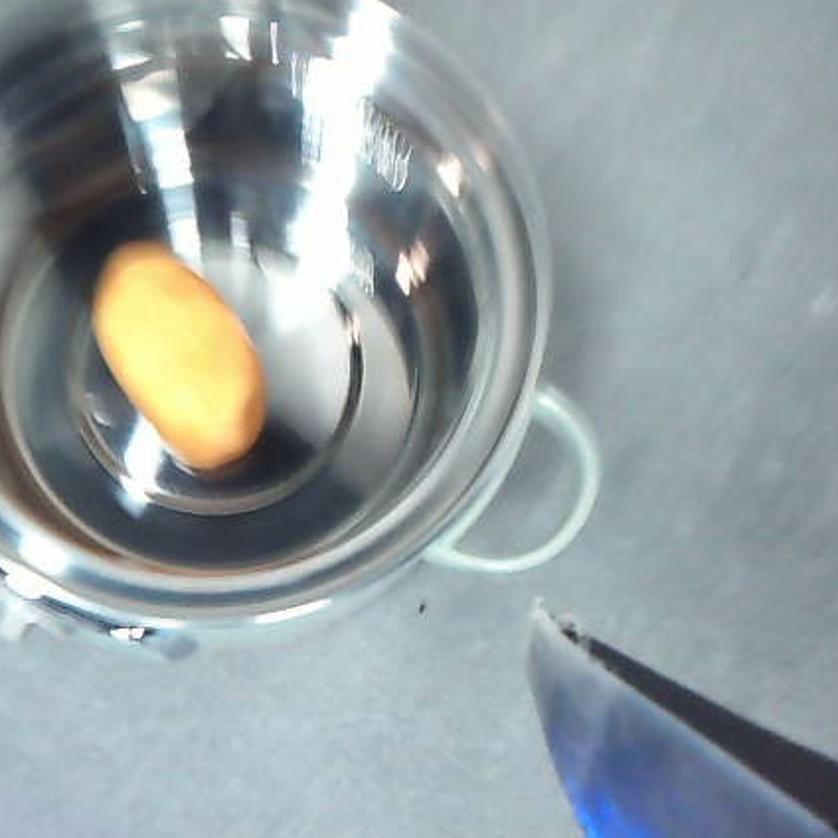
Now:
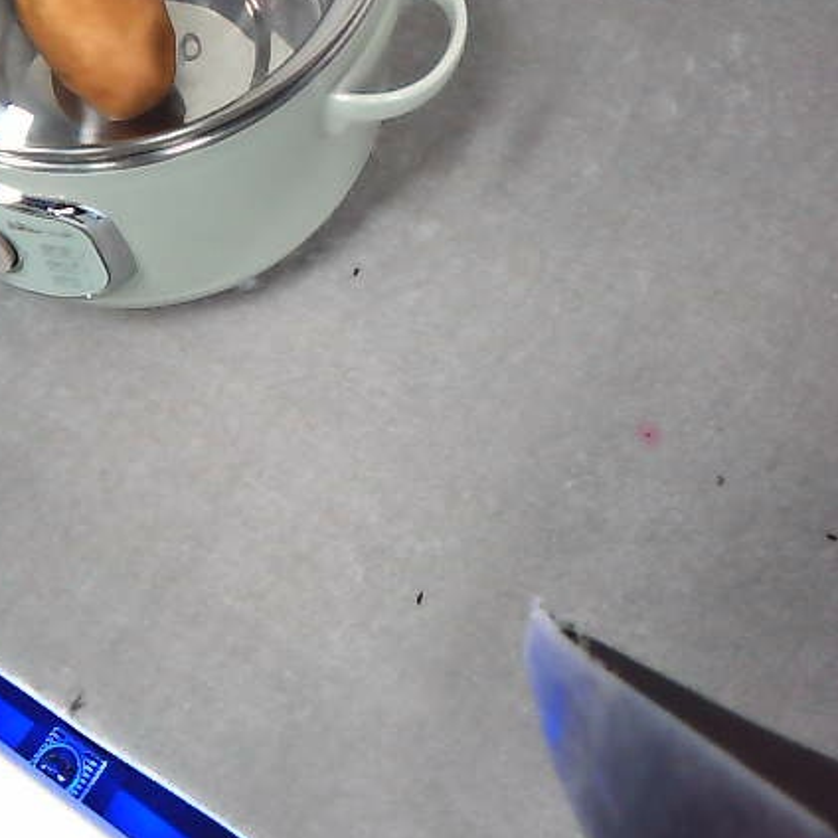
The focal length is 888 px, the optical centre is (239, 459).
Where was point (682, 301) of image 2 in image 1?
[759, 694]
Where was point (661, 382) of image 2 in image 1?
hidden
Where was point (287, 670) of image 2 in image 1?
out of view
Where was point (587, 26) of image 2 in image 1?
[698, 360]
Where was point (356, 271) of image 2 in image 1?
[422, 608]
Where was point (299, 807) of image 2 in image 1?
out of view
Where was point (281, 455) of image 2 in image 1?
[322, 810]
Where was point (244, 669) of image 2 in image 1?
out of view
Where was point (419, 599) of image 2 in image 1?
out of view
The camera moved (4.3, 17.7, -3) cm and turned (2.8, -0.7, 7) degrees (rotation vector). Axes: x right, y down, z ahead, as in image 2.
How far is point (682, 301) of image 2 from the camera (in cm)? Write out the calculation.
Same point in image 1: (759, 694)
Lens distortion: small
Without the rotation = (759, 694) rotated by (-2.8, 0.7, -7) degrees = (808, 675)
Shift in y = 675 - 301 = 374 px
Pixels from centre = 675 - 459 = 216 px
Depth = (focal length * move down - pixels from centre * move ahead) / shift = (888 * 17.7 - 216 * (-3)) / 374 = (15717.6 - (-648)) / 374 = 16365.6 / 374 = 43.8 cm
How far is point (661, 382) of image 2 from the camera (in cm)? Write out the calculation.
Same point in image 1: hidden, so can't triangulate
Depth ~ 42.9 cm
